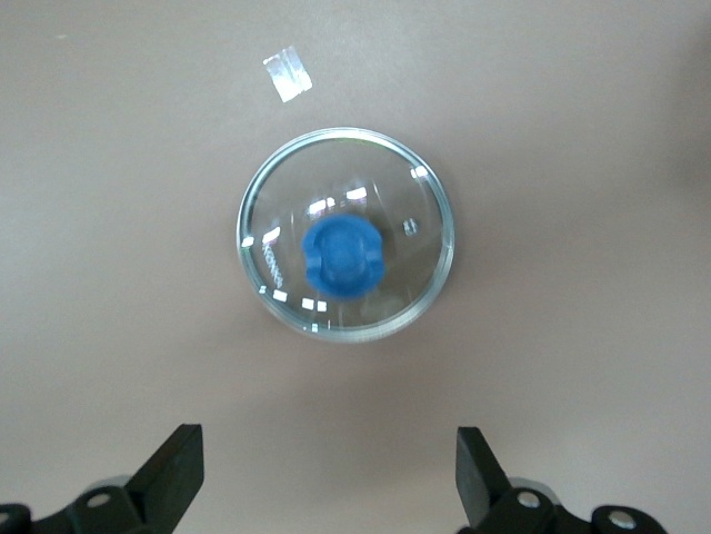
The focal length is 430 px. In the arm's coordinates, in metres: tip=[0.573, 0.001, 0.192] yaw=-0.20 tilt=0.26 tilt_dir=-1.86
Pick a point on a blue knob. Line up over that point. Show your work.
Blue knob: at (341, 255)
Spot straight below the gripper: (349, 286)
Error right in the picture ≈ -0.005 m
Error up in the picture ≈ 0.023 m
Picture right, in the arm's axes = (cos(yaw), sin(yaw)) = (cos(-0.20), sin(-0.20)) = (0.980, -0.199)
Picture up, in the arm's axes = (-sin(yaw), cos(yaw)) = (0.199, 0.980)
Move = error right × picture right + error up × picture up = -0.005 × (0.980, -0.199) + 0.023 × (0.199, 0.980) = (0.000, 0.024) m
New position = tip + move = (0.573, 0.001) + (0.000, 0.024) = (0.573, 0.025) m
Distance to move = √(0.000² + 0.024²) = 0.024 m
Already lined up (within 0.02 m)? 0.024 ≥ 0.02, so no
